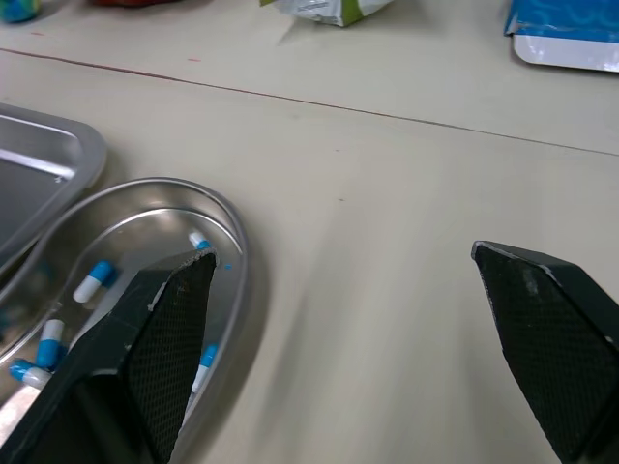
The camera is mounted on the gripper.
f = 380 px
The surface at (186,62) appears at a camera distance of 31 centimeters.
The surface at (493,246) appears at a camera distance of 10 centimeters.
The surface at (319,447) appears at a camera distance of 13 centimeters.
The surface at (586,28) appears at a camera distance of 26 centimeters.
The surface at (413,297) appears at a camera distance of 17 centimeters.
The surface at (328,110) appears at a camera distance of 26 centimeters.
